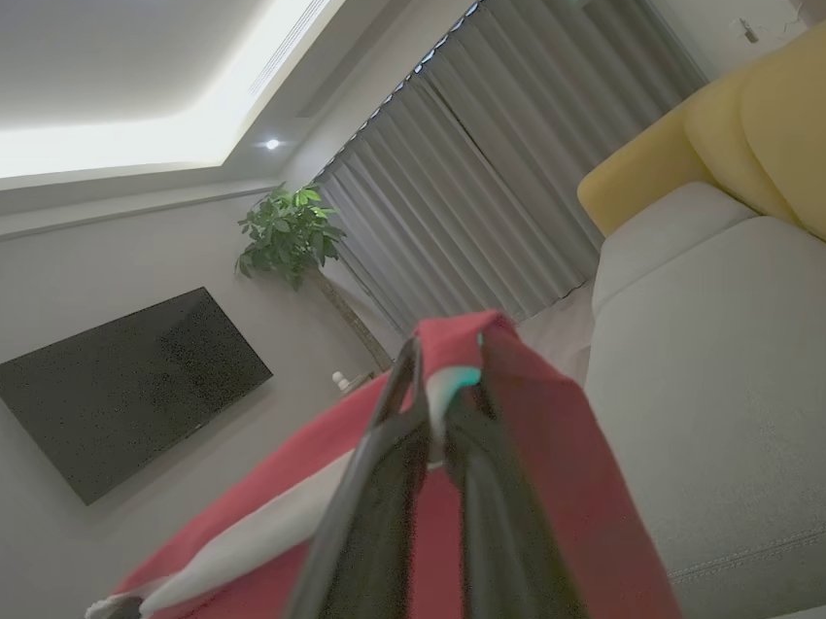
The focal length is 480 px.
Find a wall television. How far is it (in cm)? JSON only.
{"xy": [121, 391], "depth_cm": 233.9}
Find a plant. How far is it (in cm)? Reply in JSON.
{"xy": [292, 230], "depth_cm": 340.0}
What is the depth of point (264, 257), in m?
3.425
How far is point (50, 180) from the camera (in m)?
2.512
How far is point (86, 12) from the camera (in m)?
2.183
